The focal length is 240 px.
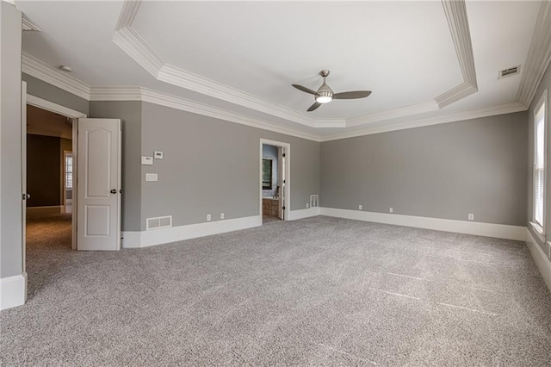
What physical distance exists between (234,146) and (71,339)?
14.3ft

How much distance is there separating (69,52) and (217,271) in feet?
10.5

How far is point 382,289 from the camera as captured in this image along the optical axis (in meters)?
2.57

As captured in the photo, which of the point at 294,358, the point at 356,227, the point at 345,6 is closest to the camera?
the point at 294,358

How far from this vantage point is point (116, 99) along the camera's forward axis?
411 cm

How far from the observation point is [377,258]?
11.8ft

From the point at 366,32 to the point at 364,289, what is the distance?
9.32ft

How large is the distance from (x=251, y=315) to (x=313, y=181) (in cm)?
600

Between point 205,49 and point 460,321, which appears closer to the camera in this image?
point 460,321

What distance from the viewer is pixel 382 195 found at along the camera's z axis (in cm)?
652

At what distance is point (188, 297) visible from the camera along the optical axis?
7.69 feet

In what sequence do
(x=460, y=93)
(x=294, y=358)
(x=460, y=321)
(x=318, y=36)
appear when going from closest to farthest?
(x=294, y=358), (x=460, y=321), (x=318, y=36), (x=460, y=93)

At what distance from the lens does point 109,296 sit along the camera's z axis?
236cm

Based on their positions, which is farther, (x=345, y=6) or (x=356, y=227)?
(x=356, y=227)

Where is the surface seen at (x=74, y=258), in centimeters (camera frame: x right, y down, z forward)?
(-286, 107, 346)

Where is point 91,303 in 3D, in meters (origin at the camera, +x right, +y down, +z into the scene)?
(-1.67, 1.09, 2.22)

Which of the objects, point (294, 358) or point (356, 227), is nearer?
point (294, 358)

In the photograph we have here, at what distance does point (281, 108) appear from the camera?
5559 millimetres

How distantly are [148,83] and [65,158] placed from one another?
7.03m

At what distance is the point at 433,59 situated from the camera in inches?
131

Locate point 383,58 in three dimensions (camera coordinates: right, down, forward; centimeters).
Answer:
(148, -172, 335)

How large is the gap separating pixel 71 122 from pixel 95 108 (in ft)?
12.1

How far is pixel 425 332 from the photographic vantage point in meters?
1.84
